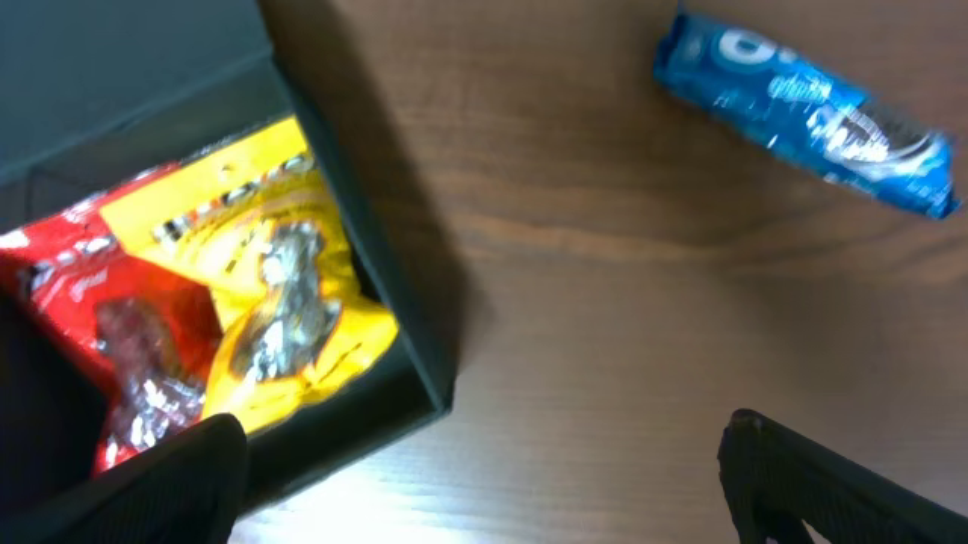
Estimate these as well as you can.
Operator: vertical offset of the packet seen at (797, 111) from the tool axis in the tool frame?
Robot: 3.9 centimeters up
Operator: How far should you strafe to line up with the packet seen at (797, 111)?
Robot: 17.6 centimeters right
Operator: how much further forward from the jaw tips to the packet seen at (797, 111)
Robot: 21.3 centimeters
